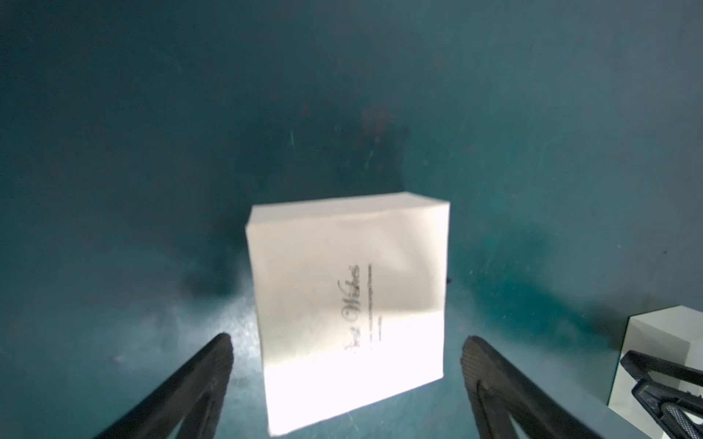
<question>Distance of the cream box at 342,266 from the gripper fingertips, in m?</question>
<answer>around 0.035 meters</answer>
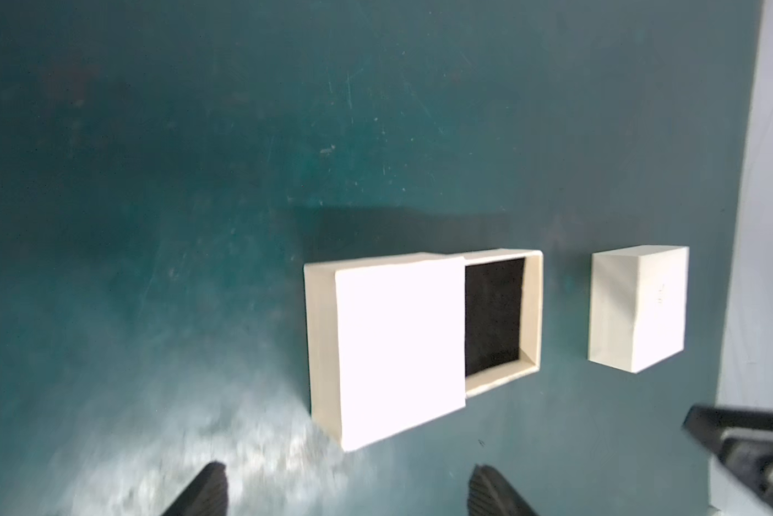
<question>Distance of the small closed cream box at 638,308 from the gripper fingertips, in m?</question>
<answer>around 0.306 meters</answer>
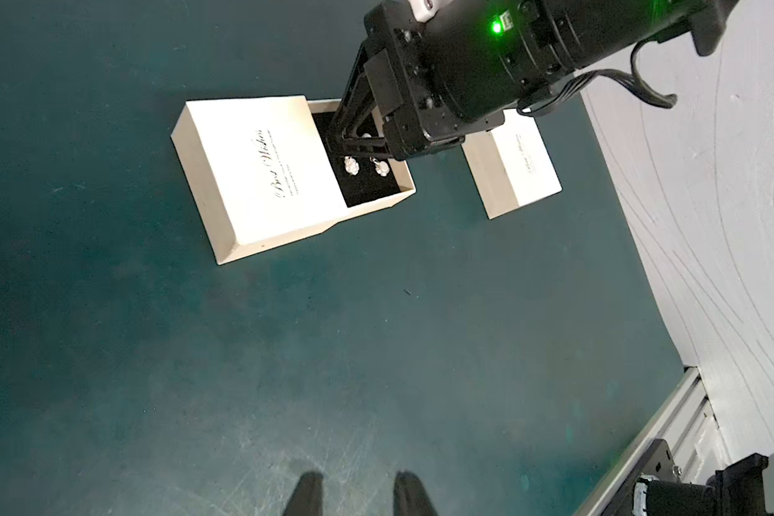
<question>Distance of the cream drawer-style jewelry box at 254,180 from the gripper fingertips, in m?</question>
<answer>around 0.172 meters</answer>
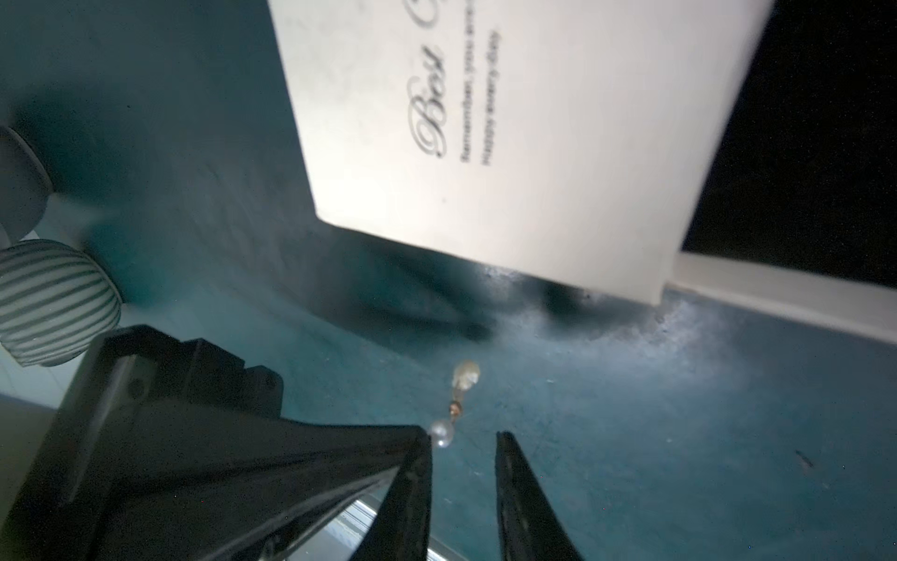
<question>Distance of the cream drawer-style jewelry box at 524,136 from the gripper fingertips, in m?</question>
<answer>around 0.085 meters</answer>
